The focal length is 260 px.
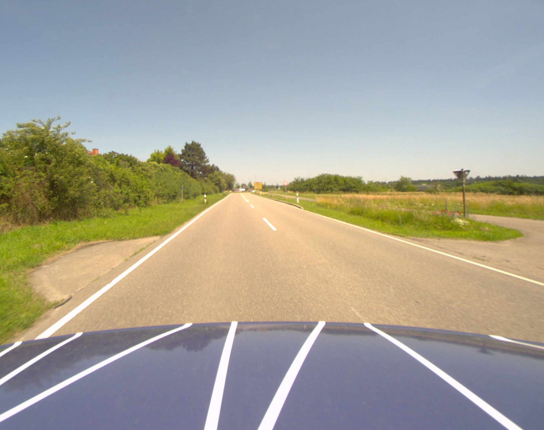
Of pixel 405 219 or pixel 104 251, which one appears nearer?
pixel 104 251

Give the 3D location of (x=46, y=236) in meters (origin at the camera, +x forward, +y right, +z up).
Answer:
(7.90, -7.75, -0.78)

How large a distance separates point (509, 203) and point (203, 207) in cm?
2157

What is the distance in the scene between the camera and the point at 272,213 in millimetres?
17296

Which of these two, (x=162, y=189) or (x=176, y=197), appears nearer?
(x=162, y=189)

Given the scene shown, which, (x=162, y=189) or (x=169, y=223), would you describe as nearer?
(x=169, y=223)

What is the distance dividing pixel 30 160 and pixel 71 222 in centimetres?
334

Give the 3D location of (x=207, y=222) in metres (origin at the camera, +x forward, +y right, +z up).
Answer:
(12.78, -3.35, -0.37)

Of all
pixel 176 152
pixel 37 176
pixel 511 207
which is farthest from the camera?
pixel 176 152

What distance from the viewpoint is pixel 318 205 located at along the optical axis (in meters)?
23.7

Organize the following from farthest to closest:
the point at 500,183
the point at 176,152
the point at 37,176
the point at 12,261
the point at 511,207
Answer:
the point at 500,183
the point at 176,152
the point at 511,207
the point at 37,176
the point at 12,261

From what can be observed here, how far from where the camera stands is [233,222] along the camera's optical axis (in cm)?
1301

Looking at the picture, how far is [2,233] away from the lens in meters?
7.99

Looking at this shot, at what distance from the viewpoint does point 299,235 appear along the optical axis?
31.5 feet

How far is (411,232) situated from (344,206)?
7.33 meters

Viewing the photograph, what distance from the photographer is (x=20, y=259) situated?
5010 millimetres

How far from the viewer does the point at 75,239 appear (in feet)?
25.3

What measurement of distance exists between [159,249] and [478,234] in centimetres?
1129

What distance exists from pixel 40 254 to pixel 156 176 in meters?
26.5

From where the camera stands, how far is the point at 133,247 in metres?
7.25

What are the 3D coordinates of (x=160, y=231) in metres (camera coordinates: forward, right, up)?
(9.55, -4.35, -0.66)

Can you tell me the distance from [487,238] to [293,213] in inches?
387

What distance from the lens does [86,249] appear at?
22.4 feet
